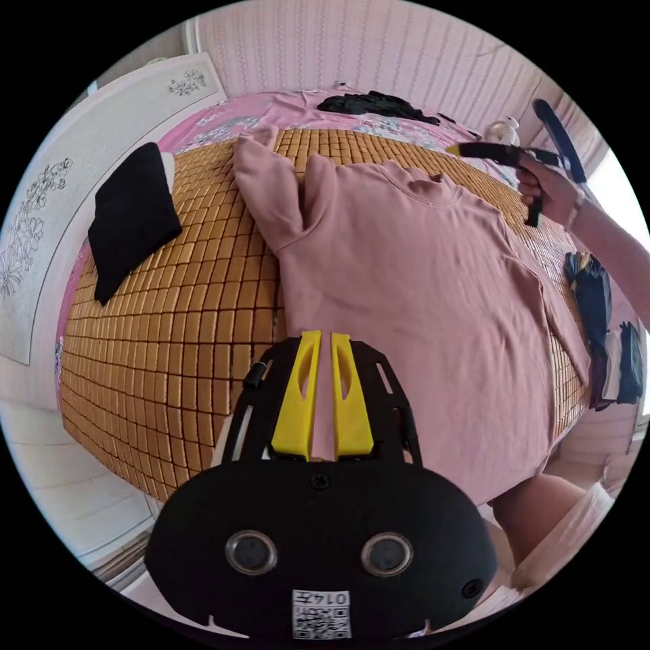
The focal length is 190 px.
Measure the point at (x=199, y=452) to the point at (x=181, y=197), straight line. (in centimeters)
59.4 cm.
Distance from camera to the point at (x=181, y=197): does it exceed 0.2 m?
Yes.
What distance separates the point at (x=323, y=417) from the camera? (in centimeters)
23.7 cm.
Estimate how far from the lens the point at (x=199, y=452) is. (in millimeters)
219 mm.
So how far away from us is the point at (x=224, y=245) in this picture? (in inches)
11.9 in.
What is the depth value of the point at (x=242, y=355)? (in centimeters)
25.4 cm.
